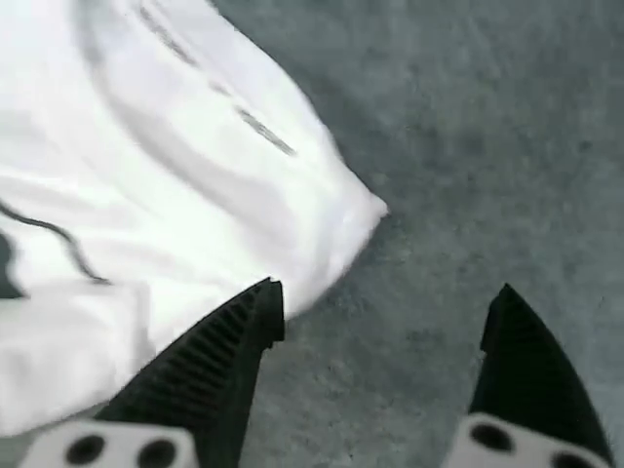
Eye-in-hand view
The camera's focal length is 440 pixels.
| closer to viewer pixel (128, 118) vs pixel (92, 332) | Pixel (128, 118). |
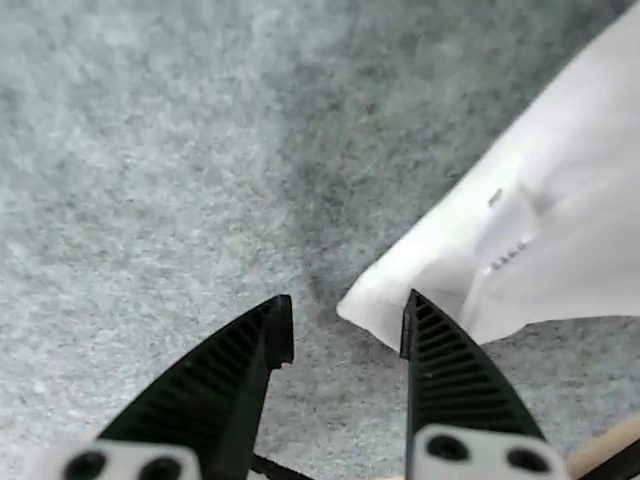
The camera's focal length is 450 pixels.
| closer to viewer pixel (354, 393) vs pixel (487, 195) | Pixel (487, 195). |
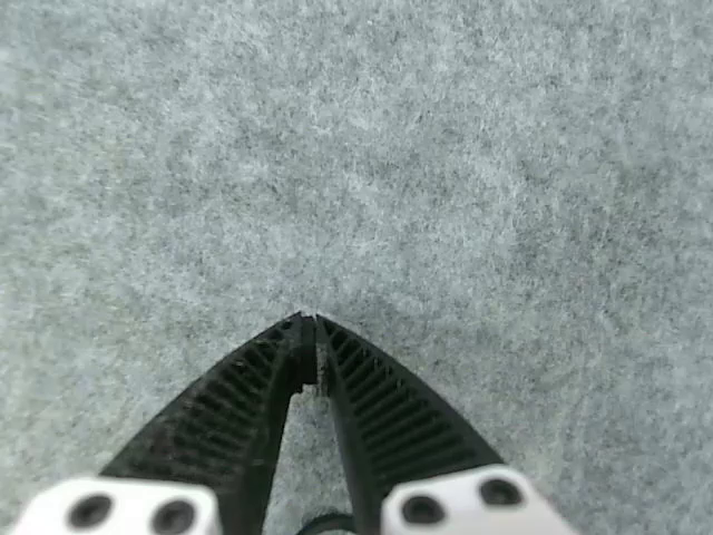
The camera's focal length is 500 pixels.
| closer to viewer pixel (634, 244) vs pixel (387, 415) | Pixel (387, 415). |
